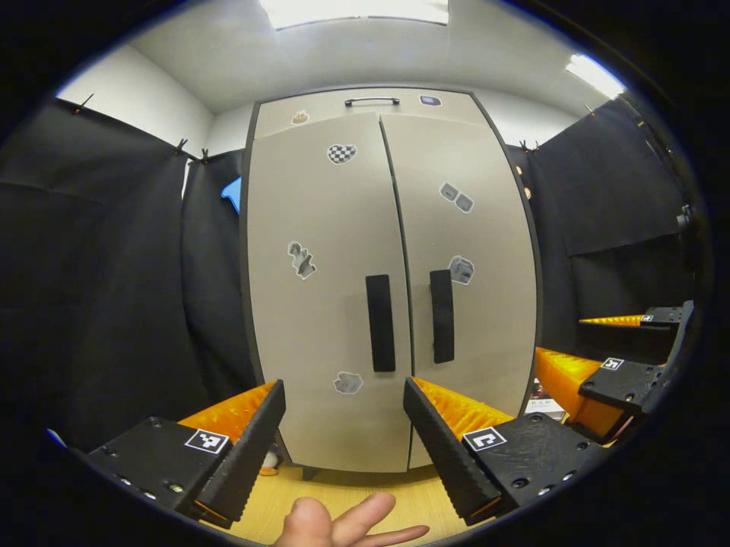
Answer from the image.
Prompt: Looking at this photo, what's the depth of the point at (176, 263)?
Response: 70.2 cm.

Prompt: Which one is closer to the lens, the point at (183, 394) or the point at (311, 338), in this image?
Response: The point at (311, 338).

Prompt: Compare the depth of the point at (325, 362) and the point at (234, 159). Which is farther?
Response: The point at (234, 159).

